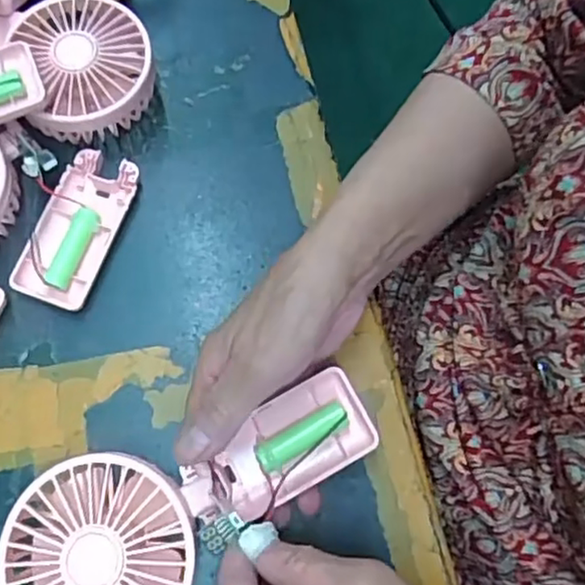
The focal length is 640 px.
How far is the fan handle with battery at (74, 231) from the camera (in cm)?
37.8
